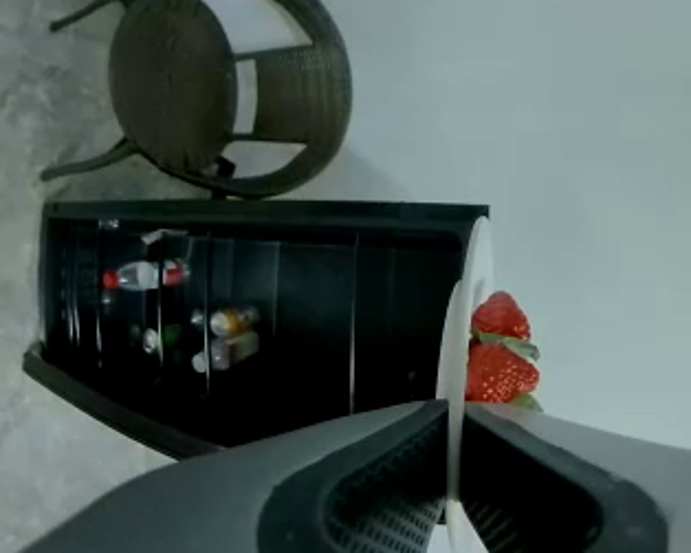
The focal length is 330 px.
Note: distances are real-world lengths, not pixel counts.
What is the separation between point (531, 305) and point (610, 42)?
2.668 feet

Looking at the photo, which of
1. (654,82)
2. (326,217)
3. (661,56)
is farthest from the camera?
(654,82)

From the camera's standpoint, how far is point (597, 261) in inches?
30.71

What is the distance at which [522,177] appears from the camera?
2.817 ft

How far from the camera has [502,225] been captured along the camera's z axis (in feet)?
2.92

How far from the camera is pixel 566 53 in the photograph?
0.68 meters

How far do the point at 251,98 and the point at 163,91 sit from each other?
11.31 inches

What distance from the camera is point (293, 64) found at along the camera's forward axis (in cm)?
83.6

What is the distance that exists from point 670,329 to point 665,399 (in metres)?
0.23

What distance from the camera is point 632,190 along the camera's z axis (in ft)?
2.38

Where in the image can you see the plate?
(461, 322)

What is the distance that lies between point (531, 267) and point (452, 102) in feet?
1.89

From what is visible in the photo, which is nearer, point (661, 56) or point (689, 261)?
point (661, 56)

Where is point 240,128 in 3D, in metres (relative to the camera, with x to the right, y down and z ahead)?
(-0.314, -0.410, 0.922)

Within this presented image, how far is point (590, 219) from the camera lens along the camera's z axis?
0.79m

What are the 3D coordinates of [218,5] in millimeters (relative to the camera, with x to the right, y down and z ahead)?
(-369, -668, 714)

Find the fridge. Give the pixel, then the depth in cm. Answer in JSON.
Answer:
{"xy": [291, 322], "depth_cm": 80.4}

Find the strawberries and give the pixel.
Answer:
[498,355]

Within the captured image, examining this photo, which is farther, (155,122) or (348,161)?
(348,161)

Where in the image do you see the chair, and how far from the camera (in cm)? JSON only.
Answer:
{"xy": [216, 87], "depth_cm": 82.5}

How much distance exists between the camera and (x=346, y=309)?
0.75 m
